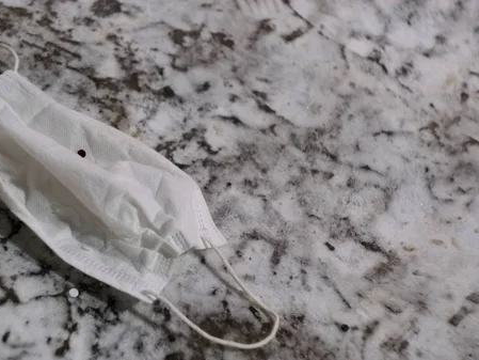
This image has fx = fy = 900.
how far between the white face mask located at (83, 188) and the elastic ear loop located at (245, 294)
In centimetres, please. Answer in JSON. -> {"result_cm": 11.1}
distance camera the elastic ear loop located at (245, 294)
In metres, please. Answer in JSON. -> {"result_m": 0.517}
